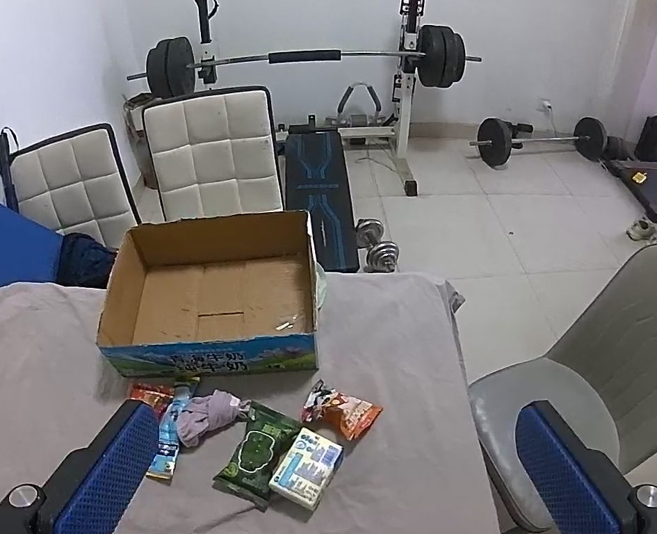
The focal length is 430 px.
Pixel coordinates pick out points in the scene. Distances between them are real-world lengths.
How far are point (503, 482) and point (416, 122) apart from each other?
2.06 m

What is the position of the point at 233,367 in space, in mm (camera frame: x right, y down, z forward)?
(-137, 144, 601)

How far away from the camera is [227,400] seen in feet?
1.90

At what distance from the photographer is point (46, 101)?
1184mm

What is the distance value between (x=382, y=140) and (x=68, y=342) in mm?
2039

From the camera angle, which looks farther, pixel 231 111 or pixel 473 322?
pixel 473 322

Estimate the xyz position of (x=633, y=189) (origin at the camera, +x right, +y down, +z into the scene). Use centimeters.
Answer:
(181.7, -48.3, 208.0)

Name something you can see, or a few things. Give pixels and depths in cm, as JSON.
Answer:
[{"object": "green packet", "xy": [258, 446], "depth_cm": 53.6}, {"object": "crumpled purple cloth", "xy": [208, 415], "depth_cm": 56.4}, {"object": "orange packet", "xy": [345, 410], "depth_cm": 57.0}, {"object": "grey chair", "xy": [619, 365], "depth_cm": 78.8}, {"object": "barbell rack", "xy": [306, 57], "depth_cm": 174.0}, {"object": "white-blue packet", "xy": [307, 466], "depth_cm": 51.0}]

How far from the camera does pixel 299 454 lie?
1.709 feet

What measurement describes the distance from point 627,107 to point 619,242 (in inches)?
45.46

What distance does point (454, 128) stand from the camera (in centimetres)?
238.0

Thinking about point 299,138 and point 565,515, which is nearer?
point 565,515

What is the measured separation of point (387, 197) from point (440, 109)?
72.8cm

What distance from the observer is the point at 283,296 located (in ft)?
2.35

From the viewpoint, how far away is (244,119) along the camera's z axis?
114.5 centimetres

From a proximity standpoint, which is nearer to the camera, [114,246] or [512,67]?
[114,246]

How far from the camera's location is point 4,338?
647 millimetres

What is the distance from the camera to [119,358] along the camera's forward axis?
0.56 m
